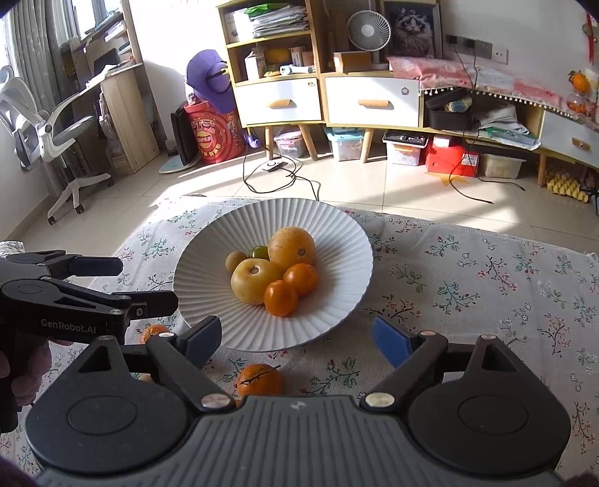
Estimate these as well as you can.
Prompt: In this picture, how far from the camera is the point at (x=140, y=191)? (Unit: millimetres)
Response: approximately 1311 millimetres

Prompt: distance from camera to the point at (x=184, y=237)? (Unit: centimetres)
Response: approximately 37.4 centimetres

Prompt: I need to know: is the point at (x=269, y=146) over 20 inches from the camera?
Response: yes

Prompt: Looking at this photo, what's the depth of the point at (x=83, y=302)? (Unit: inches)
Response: approximately 4.6 inches

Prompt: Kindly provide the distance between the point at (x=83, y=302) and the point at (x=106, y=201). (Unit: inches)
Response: approximately 63.5 inches

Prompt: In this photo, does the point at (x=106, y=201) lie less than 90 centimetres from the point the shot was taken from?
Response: no

